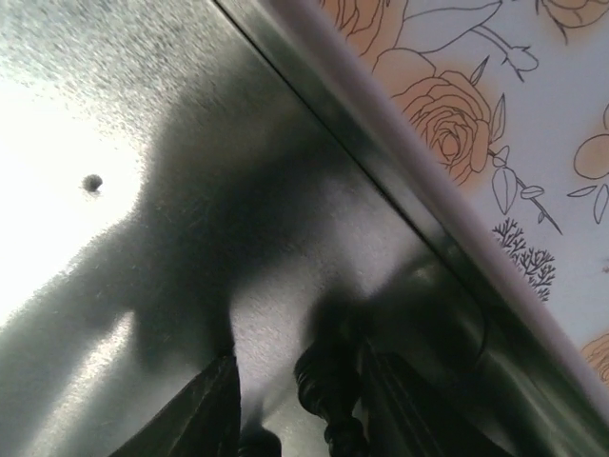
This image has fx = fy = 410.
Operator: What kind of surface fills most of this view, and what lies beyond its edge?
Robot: It is a shiny grey metal surface with a raised edge, and beyond it is a pale surface printed with orange flowers.
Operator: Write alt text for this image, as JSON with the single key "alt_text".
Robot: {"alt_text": "Close view of dark gripper fingers over a shiny grey metal tray, with a floral print beyond its rim."}
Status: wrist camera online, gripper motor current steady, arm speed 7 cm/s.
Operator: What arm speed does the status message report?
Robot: 7 cm/s
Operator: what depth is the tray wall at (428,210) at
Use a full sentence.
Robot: The photo places the tray wall at (428,210) at a depth of 3.6 in.
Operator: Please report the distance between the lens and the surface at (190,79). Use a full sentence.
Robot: Looking through the camera, the surface at (190,79) is about 2.9 in away.
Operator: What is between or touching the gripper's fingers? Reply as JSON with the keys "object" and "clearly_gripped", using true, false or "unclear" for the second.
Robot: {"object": "dark, knobbly item", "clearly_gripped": "unclear"}
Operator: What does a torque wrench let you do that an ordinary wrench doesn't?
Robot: It lets you tighten a bolt or nut to a chosen torque.
